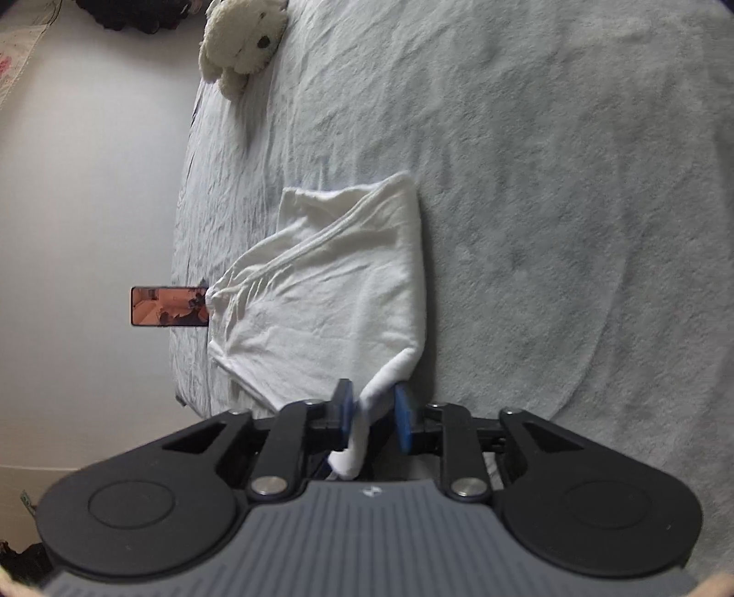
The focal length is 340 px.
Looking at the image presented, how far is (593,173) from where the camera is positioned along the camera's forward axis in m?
0.091

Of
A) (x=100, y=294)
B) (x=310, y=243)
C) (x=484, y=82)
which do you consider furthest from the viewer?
(x=100, y=294)

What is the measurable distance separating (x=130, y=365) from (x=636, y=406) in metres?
1.896

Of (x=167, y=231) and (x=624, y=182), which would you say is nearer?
(x=624, y=182)

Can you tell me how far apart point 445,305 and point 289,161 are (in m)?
0.214

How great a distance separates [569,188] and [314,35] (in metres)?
0.316

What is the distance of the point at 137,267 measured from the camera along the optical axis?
149.7 cm

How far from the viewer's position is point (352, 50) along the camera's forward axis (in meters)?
0.213

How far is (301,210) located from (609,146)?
0.207 m

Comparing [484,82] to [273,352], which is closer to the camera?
[484,82]

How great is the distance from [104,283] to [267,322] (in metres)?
1.679

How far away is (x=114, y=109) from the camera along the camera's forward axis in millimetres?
1364

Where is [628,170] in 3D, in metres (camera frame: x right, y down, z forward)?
(0.084, -0.043, 0.081)

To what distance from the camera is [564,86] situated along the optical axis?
0.308 ft

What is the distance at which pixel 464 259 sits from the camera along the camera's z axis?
5.57 inches

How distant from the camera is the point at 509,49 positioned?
111 mm

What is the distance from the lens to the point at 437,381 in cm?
14.9

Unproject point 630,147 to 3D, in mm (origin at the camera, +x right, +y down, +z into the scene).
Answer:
(86, -52, 79)

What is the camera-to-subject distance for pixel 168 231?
160.7 cm

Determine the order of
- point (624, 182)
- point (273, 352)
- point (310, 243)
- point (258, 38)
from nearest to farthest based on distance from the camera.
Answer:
point (624, 182)
point (310, 243)
point (273, 352)
point (258, 38)

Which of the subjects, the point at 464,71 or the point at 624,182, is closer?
the point at 624,182

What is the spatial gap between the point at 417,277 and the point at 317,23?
0.310 m

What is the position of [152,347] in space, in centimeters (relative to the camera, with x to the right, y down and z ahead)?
(-112.3, 22.3, 150.7)
